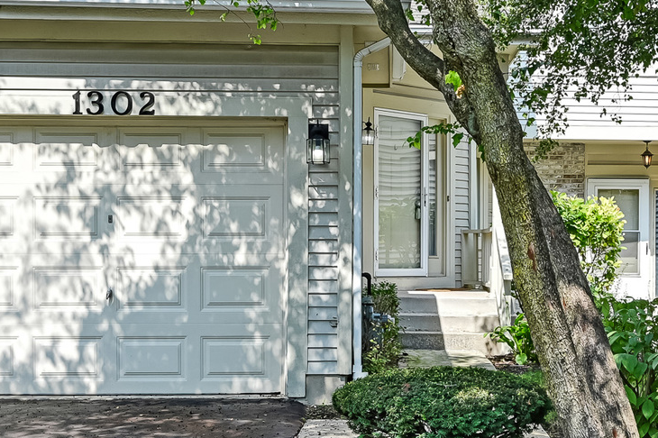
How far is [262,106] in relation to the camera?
8294 millimetres

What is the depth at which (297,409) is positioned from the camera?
26.5ft

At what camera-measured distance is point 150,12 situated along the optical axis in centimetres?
796

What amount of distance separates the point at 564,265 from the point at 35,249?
5090 millimetres

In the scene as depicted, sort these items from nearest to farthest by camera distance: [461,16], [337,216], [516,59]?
1. [461,16]
2. [337,216]
3. [516,59]

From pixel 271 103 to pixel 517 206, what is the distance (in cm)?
386

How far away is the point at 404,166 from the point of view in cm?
1276

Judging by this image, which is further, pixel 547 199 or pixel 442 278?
pixel 442 278

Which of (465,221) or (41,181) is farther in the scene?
(465,221)

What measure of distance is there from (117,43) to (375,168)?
440 cm

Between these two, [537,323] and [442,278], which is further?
[442,278]

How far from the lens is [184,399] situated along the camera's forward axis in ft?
27.7

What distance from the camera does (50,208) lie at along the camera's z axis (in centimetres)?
859

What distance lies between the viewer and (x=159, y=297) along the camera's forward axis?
8540mm

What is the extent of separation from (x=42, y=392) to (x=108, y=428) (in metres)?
1.38

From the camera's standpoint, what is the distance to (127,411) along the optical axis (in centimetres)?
806

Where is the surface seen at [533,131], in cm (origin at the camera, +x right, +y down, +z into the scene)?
(297, -128, 1466)

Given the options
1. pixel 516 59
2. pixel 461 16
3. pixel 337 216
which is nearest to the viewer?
pixel 461 16

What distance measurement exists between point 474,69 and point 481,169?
9478 mm

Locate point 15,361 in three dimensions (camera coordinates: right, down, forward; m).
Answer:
(-2.51, 1.14, 8.63)

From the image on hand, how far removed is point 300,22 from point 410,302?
4180 millimetres

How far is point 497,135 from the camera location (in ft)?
15.4

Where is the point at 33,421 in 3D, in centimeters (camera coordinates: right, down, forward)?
(-212, 145, 776)
